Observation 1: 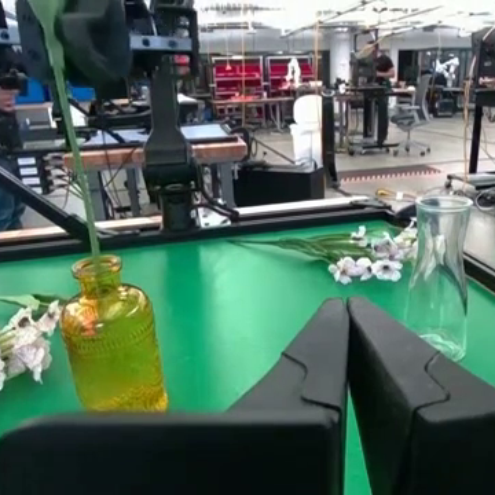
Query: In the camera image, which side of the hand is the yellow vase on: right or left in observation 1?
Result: left
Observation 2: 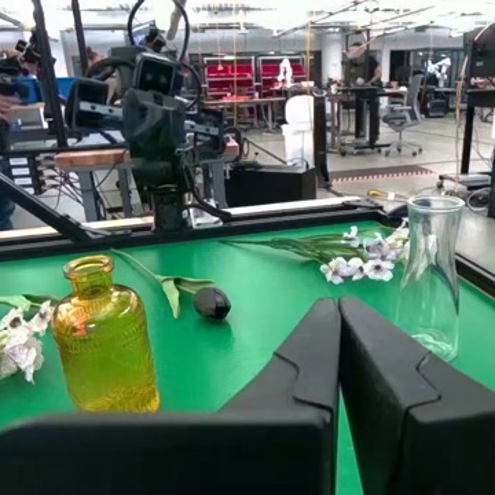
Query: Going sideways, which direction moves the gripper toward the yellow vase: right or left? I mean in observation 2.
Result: left
